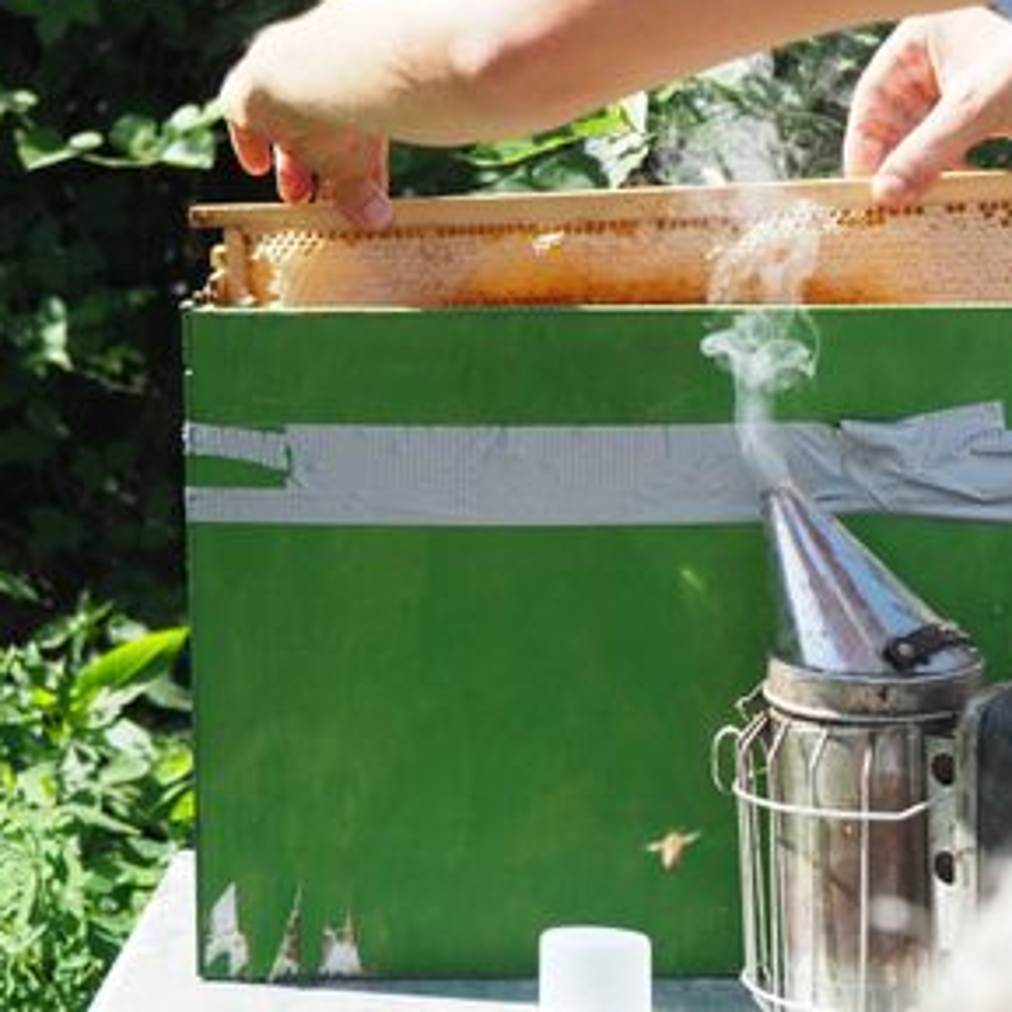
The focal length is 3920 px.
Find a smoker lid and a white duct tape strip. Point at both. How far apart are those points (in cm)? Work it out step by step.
Smoker lid: at (856, 607), depth ≈ 181.8 cm
White duct tape strip: at (656, 474), depth ≈ 188.4 cm
Gap in the image plane ≈ 11.0 cm
Depth gap = 188.4 - 181.8 = 6.6 cm
Total distance = √(gap in the image plane² + depth gap²) = √(11.0² + 6.6²) = 12.8 cm
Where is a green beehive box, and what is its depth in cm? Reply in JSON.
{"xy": [537, 635], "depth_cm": 190.0}
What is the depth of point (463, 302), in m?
1.918
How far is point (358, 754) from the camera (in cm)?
191.2
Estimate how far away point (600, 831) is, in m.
1.915
